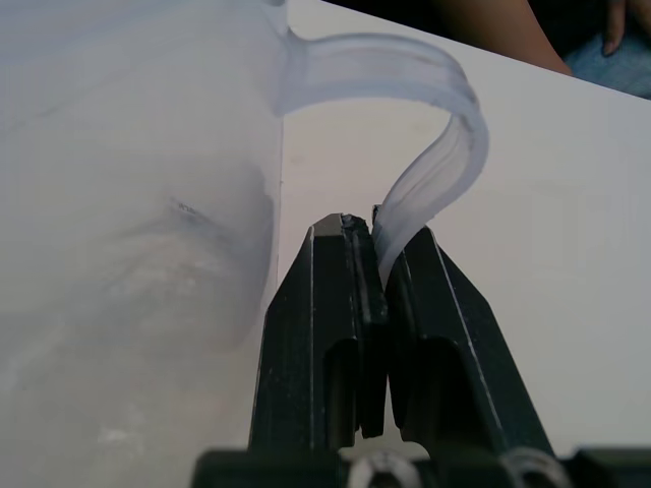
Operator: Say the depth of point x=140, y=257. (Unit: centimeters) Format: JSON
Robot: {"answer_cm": 13.6}
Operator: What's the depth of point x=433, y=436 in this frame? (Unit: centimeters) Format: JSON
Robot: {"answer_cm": 5.9}
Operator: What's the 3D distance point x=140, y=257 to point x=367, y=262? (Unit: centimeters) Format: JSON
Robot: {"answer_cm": 9.9}
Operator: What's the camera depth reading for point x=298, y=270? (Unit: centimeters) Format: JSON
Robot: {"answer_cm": 6.5}
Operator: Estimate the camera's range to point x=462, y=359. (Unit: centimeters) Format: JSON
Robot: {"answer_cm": 5.4}
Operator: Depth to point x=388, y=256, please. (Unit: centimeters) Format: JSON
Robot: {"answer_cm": 6.6}
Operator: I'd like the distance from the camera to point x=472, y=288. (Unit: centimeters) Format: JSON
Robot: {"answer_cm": 6.2}
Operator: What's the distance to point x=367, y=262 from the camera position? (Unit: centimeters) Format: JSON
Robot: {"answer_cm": 6.6}
